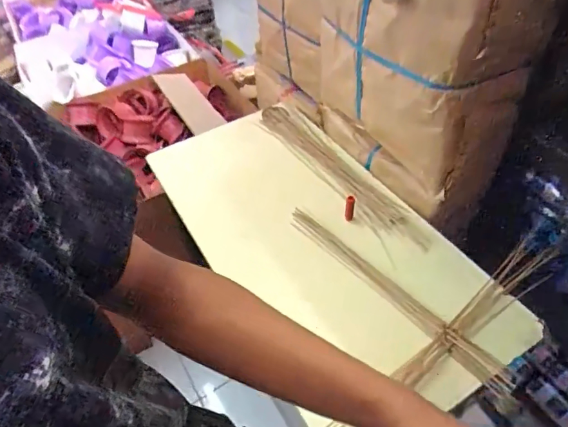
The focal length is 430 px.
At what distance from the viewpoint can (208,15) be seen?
95.59 inches

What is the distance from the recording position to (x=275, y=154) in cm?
101.7

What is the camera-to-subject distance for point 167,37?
5.945 feet

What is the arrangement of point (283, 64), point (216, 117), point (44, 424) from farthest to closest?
point (216, 117) → point (283, 64) → point (44, 424)

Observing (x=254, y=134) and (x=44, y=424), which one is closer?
(x=44, y=424)

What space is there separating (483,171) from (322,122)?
43.6cm

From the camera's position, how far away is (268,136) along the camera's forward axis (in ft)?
3.475

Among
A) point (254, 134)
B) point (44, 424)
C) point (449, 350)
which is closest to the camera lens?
point (44, 424)

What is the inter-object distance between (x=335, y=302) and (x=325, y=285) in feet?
0.120

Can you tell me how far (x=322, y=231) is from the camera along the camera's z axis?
2.711 feet

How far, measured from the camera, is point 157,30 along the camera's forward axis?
183.4cm

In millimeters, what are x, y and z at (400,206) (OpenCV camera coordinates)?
(236, -15, 860)

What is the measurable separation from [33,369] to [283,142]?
34.68 inches

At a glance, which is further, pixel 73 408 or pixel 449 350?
pixel 449 350

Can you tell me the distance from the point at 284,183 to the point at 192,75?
0.918 meters

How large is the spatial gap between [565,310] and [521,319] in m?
0.290

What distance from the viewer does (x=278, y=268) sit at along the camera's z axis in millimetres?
802

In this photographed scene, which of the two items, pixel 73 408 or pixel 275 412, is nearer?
pixel 73 408

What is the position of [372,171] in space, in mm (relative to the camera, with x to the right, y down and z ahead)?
(194, -92, 932)

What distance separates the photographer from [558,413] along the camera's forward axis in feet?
3.164

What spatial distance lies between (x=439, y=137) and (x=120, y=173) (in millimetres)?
555

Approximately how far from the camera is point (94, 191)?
0.989ft

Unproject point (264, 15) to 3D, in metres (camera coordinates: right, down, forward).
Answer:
(-0.055, -0.557, 1.201)
